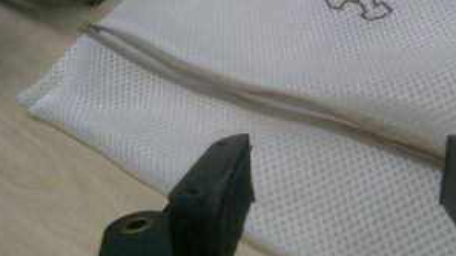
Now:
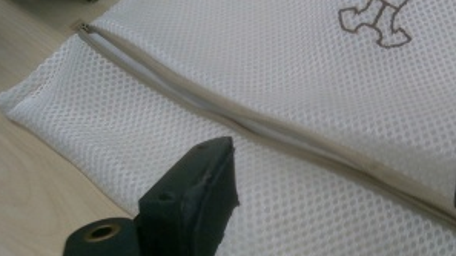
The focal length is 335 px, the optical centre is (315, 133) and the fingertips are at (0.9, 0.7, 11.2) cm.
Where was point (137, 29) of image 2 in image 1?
[141, 25]
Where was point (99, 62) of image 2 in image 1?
[109, 56]
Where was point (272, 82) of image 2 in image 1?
[269, 59]
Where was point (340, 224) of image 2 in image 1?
[339, 175]
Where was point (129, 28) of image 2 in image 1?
[134, 24]
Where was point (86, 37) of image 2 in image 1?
[96, 35]
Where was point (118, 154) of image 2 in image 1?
[135, 134]
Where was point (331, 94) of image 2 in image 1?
[323, 64]
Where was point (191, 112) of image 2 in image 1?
[197, 93]
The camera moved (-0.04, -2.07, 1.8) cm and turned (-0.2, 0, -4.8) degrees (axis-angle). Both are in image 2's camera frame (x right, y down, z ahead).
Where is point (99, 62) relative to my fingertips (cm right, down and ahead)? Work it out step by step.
In image 1: (109, 56)
Lens distortion: small
Corrected for the turn = (109, 56) rotated by (0.2, 0, 4.8) degrees = (116, 38)
Parallax in y = 38 − 62 = -24 px
Pixels from centre = 38 − 133 = -95 px
Depth = (focal length × move down − pixels from centre × move ahead) ÷ parallax = (335 × (-2.07) − (-95) × 1.8) ÷ (-24) = (-693.45 − (-171)) ÷ (-24) = -522.45 ÷ (-24) = 21.8 cm
Right of the camera ≈ -14.2 cm
Down from the camera ≈ -4.7 cm
Offset = (right, down, depth) − fingertips = (-14.2, -4.7, 21.8) − (0.9, 0.7, 11.2) = (-15.1, -5.4, 10.6) cm
Between the fingers? no
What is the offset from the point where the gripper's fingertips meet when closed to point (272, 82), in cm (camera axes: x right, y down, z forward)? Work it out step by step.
In image 1: (269, 59)
Lens distortion: small
Corrected for the turn = (269, 59) rotated by (0.2, 0, 4.8) degrees = (275, 54)
Parallax in y = 54 − 82 = -28 px
Pixels from centre = 54 − 133 = -79 px
Depth = (focal length × move down − pixels from centre × move ahead) ÷ parallax = (335 × (-2.07) − (-79) × 1.8) ÷ (-28) = (-693.45 − (-142.2)) ÷ (-28) = -551.25 ÷ (-28) = 19.7 cm
Right of the camera = (x − centre x) × depth ÷ focal length = (272 − 315) × 19.7 ÷ 335 = -2.5 cm
Down from the camera = (y − centre y) × depth ÷ focal length = (82 − 133) × 19.7 ÷ 335 = -3.0 cm
Offset = (right, down, depth) − fingertips = (-2.5, -3.0, 19.7) − (0.9, 0.7, 11.2) = (-3.4, -3.7, 8.5) cm
Between the fingers? no
